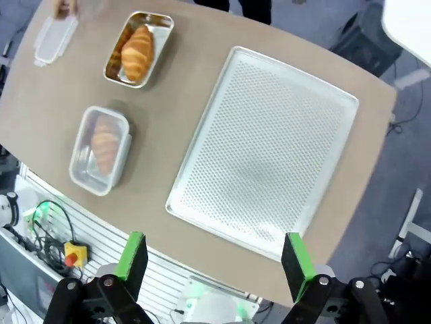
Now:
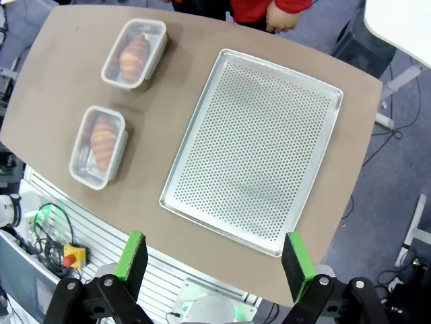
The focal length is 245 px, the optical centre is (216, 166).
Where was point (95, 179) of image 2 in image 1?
[97, 183]
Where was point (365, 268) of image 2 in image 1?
[359, 259]
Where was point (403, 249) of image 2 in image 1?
[397, 242]
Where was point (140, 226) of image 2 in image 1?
[143, 228]
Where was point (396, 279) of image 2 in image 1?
[389, 270]
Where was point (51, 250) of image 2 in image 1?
[51, 247]
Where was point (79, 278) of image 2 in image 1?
[80, 276]
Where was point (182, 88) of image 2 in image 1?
[190, 87]
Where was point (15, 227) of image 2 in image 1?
[14, 226]
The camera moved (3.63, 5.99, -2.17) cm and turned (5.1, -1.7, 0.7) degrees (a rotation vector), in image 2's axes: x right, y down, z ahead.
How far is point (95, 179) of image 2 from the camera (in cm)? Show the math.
Same point in image 1: (97, 183)
Lens distortion: too large to triangulate
Depth by eye ≈ 57.3 cm
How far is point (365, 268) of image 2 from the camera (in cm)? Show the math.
Same point in image 1: (359, 259)
Lens distortion: too large to triangulate
Depth by eye ≈ 128.0 cm
